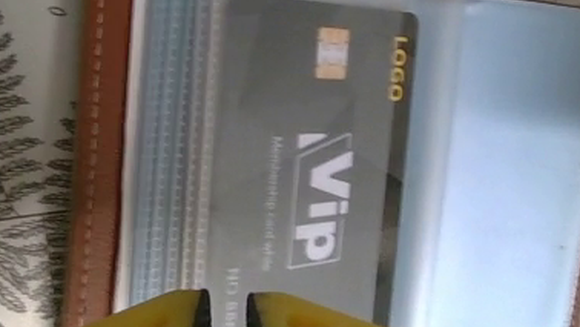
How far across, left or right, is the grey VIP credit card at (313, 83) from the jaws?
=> 19 mm to the right or so.
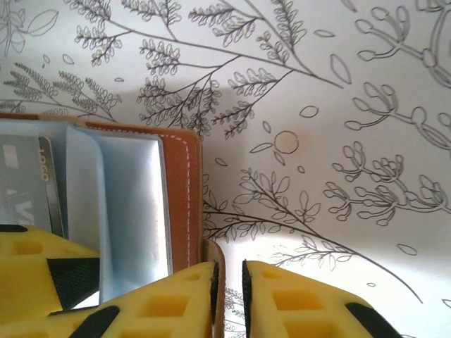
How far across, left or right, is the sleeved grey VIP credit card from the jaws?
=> 100 mm to the left or so.
